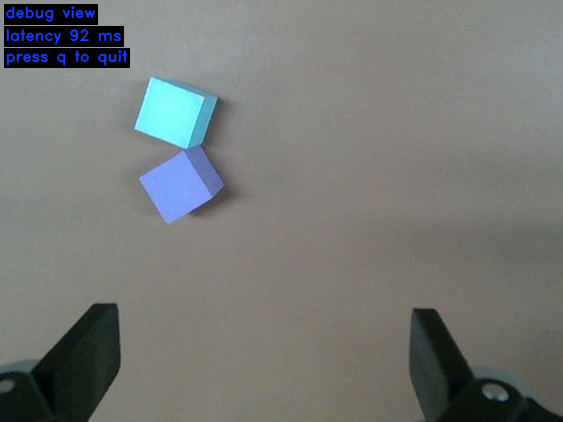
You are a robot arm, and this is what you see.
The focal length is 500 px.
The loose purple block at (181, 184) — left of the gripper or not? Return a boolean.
true
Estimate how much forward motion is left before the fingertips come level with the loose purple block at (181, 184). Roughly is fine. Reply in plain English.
The loose purple block at (181, 184): 14 inches.
